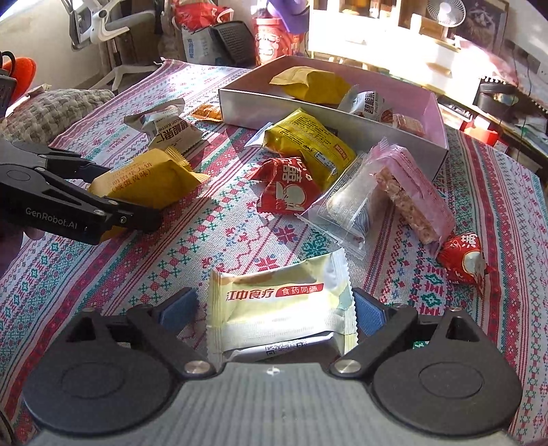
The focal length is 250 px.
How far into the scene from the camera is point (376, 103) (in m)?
0.227

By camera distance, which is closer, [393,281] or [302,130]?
[393,281]

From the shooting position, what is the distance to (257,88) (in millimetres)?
318

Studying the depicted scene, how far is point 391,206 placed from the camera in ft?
0.668

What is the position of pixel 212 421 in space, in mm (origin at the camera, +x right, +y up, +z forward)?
(-11, -36, 39)

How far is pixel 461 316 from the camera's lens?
71mm

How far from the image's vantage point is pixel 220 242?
179 mm

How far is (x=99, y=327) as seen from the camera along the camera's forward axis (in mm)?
66

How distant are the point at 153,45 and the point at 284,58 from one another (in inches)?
63.31

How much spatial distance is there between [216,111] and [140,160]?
14.7 cm

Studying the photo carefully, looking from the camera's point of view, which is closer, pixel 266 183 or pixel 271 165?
pixel 271 165

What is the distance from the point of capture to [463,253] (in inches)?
5.35

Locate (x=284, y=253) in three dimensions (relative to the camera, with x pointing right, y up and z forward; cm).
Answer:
(0.9, -1.4, 17.5)

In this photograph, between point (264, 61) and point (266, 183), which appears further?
point (264, 61)

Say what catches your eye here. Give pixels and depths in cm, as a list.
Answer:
- red packet [286, 187]: 17.9 cm
- pink bar packet [411, 189]: 15.9 cm
- small red candy [462, 261]: 13.0 cm
- pale cream snack packet [281, 309]: 12.8 cm
- yellow bag [312, 144]: 19.4 cm

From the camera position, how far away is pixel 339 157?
198 millimetres

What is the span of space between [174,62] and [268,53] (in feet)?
2.893

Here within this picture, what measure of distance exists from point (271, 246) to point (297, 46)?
136.2 centimetres
